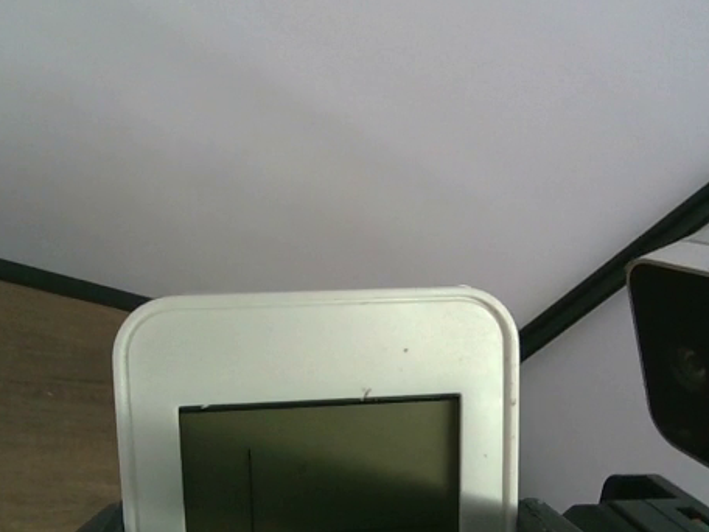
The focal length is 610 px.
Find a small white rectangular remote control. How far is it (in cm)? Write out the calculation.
Location: (316, 405)
Edge pixels: (123, 486), (515, 486)
Span in the image = 515 - 123 = 392 px
Actual span ≈ 5.4 cm
Distance from the camera = focal length · actual span / span in the image = 610 · 5.4 / 392 = 8.4 cm
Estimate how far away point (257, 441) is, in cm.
8.1
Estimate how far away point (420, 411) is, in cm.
8.3
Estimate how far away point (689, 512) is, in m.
0.137
